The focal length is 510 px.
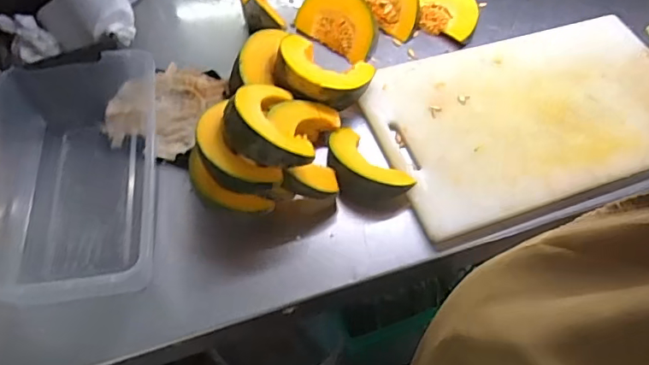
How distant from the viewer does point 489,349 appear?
248 mm

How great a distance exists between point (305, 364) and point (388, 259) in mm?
366

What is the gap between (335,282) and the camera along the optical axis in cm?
51.3

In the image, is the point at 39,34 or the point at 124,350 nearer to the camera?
the point at 124,350

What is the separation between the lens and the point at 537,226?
559 millimetres

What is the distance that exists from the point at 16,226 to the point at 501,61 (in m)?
0.620

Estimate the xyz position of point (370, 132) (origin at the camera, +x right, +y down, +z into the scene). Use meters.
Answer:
(0.058, -0.063, 0.627)

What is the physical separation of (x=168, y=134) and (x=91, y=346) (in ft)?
0.796

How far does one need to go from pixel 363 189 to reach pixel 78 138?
0.329 meters

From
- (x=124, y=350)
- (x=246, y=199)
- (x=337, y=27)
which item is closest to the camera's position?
(x=124, y=350)

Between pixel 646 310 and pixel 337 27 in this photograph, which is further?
pixel 337 27

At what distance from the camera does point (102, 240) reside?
0.531m

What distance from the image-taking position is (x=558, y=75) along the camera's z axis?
26.17 inches

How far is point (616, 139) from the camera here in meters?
0.617

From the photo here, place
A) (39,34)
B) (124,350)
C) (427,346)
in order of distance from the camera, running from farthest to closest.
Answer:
(39,34), (124,350), (427,346)

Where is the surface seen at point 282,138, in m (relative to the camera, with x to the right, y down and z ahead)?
(-0.040, -0.043, 0.495)

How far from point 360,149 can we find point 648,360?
427 mm

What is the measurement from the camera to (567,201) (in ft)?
1.883

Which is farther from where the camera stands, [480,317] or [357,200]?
[357,200]

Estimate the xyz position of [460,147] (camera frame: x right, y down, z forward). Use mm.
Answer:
(166, -43, 607)

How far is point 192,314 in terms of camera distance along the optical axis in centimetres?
49.4

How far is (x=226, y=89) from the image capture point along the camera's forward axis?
2.104 feet

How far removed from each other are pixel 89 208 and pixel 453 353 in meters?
0.424
